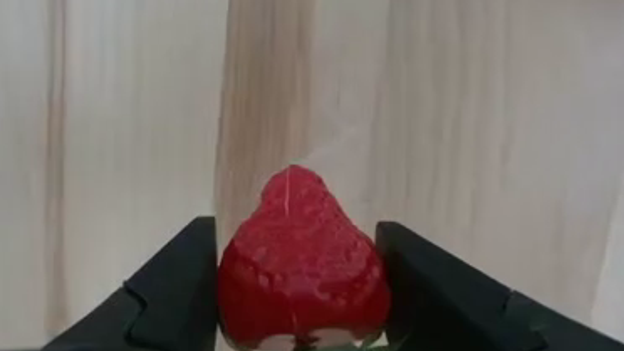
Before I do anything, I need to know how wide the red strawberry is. 2.6 cm
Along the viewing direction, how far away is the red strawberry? 8.6 cm
